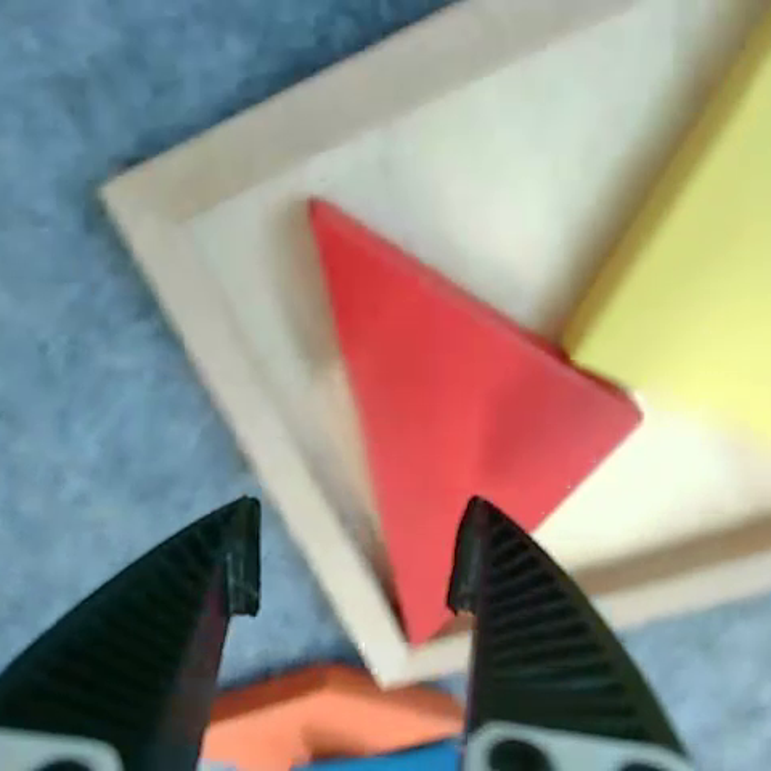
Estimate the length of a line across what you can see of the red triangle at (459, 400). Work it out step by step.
Real size ≈ 4.0 cm
Edge pixels: (360, 423), (587, 371)
Size in the image = √((587 - 360)² + (423 - 371)²) = 233 px
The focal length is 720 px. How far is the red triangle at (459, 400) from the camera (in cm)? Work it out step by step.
Depth = focal length × real size / size in the image = 720 × 4.0 / 233 = 12.4 cm
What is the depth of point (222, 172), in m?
0.11
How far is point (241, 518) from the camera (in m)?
0.11
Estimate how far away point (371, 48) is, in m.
0.10
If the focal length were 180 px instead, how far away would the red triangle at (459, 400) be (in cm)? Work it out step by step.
Depth = focal length × real size / size in the image = 180 × 4.0 / 233 = 3.1 cm
